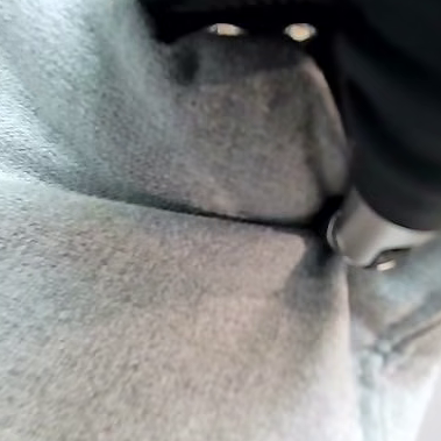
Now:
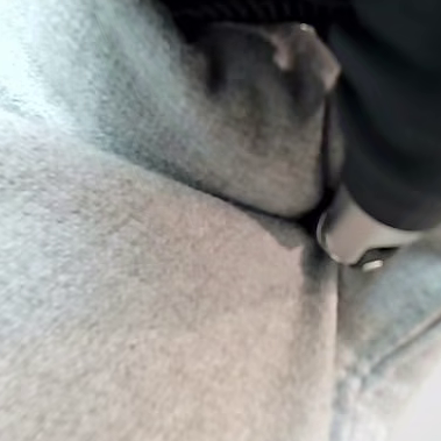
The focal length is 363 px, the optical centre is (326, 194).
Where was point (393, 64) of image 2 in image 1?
on the gripper
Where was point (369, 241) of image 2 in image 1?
moved
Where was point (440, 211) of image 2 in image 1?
on the gripper
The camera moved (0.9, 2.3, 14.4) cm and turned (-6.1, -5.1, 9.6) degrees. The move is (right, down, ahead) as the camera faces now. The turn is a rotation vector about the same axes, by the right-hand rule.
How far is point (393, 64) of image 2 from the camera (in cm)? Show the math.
Same point in image 1: it moves with the camera, so can't triangulate
Depth by eye ~ 6.4 cm
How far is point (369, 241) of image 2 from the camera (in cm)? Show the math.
Same point in image 1: it moved, so can't triangulate
Depth by eye ~ 9.8 cm
